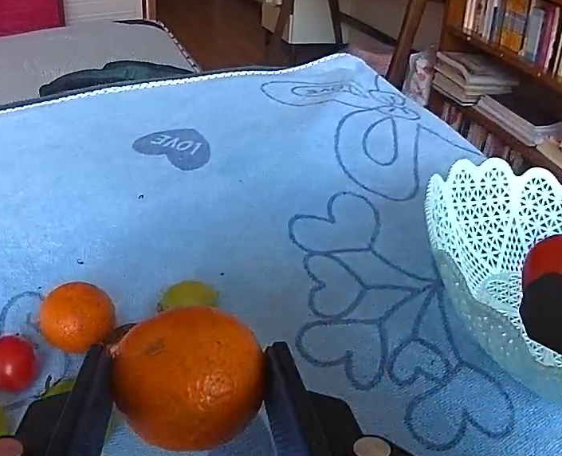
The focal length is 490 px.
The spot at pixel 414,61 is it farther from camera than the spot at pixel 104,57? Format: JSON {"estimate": true}
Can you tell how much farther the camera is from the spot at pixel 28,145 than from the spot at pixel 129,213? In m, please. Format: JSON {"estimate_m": 0.070}
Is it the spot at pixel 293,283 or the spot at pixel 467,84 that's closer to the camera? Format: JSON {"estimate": "spot at pixel 293,283"}
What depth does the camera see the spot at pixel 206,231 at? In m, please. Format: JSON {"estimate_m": 0.327}
